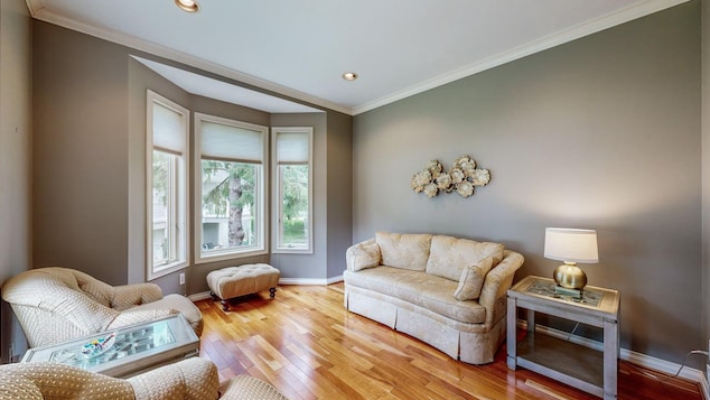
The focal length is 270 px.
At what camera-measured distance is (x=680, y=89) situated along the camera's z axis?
6.59ft

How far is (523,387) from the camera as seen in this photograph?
6.34 feet

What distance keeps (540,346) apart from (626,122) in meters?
1.98

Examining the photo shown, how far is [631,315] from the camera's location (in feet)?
7.20

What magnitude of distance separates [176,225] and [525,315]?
4025 millimetres

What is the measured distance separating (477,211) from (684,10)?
6.99 ft

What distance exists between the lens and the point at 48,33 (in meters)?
2.21

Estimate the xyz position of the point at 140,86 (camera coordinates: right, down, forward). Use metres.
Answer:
(-2.11, -1.11, 2.70)

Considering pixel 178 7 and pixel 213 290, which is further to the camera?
pixel 213 290

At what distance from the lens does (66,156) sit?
2.26 meters

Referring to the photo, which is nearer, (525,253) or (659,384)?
(659,384)

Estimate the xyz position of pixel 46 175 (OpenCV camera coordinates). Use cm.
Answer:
(-244, -19, 217)

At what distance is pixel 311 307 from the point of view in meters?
3.32

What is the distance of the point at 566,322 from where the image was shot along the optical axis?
249cm

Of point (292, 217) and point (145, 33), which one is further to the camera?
point (292, 217)

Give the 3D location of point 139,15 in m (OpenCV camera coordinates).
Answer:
(-1.76, -1.51, 2.24)

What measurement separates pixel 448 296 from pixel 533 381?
0.79 m

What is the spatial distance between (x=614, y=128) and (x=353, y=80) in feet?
8.64

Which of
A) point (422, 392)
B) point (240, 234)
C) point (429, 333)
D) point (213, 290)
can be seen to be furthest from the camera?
point (240, 234)

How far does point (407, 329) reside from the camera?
8.70 feet

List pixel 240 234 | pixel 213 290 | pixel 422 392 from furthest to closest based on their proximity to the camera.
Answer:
pixel 240 234 → pixel 213 290 → pixel 422 392

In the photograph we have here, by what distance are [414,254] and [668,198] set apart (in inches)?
84.1

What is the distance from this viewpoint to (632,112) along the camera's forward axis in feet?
7.19
